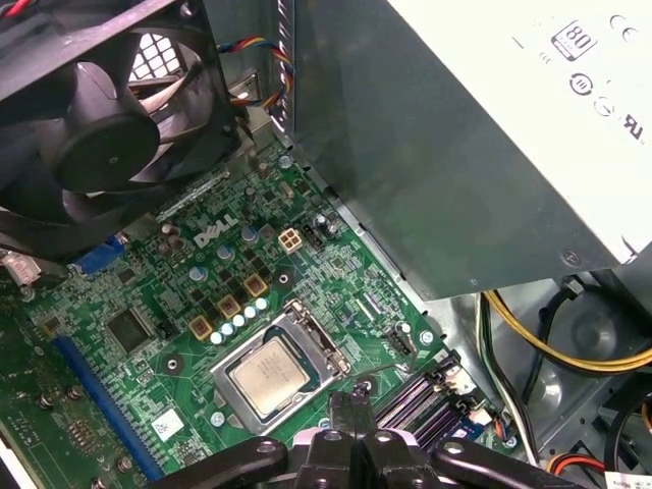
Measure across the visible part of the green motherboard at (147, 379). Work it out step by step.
Actual span ≈ 17.9 cm
Opposite edges: (21, 457), (364, 246)
Span in pixels = sqrt((364 - 21)^2 + (457 - 246)^2) = 403 px
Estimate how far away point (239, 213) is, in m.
0.236
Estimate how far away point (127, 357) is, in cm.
21.6
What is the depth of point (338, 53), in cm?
14.3
